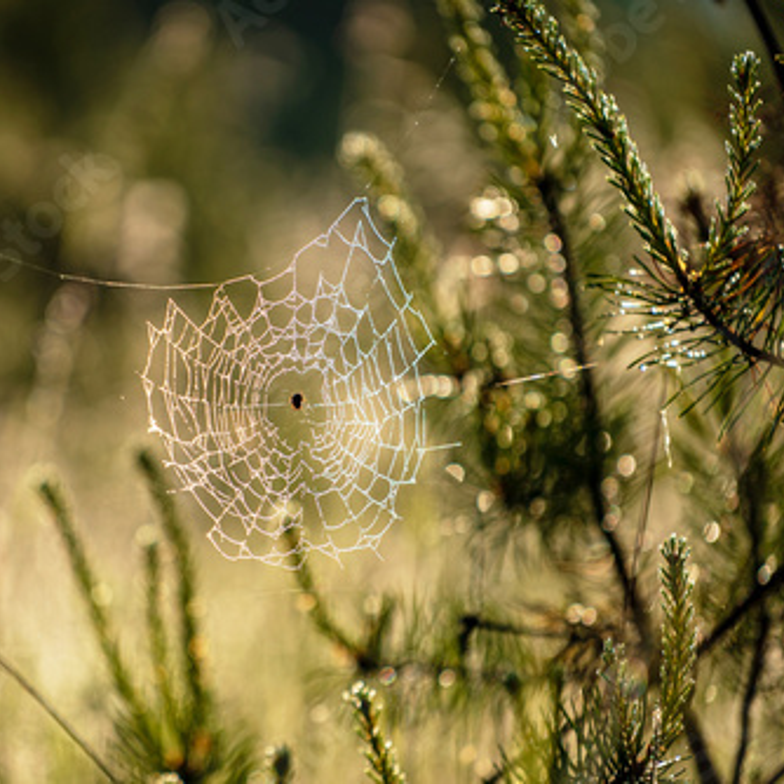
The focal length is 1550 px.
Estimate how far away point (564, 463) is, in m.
1.042
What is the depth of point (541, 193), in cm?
102.2
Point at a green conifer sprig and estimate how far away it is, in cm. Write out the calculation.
Position in the image: (738, 160)
Endpoints: (721, 266), (752, 52)
Size in the image = √((752 − 721)² + (266 − 52)²) = 216 px
Actual size ≈ 11.5 cm
Depth = focal length × actual size / size in the image = 1550 × 11.5 / 216 = 82.5 cm
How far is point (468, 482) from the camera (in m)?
1.089
